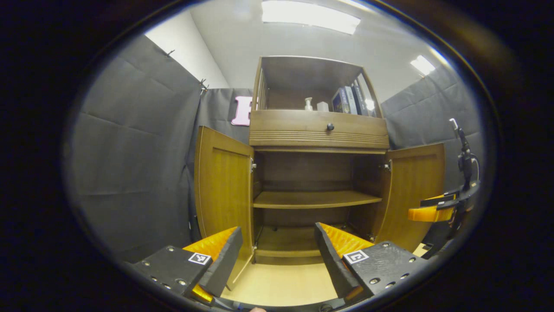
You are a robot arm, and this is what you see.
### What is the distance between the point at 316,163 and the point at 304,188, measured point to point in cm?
14

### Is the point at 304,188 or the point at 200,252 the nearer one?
point at 200,252

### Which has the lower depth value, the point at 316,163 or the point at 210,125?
point at 316,163

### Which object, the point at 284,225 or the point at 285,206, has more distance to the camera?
point at 284,225

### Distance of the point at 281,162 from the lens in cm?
59

